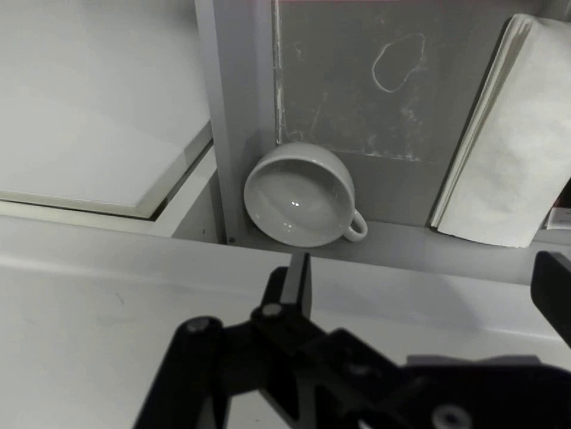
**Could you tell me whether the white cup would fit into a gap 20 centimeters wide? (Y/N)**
Y.

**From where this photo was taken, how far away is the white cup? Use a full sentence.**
The camera is separated from the white cup by 38.6 centimeters.

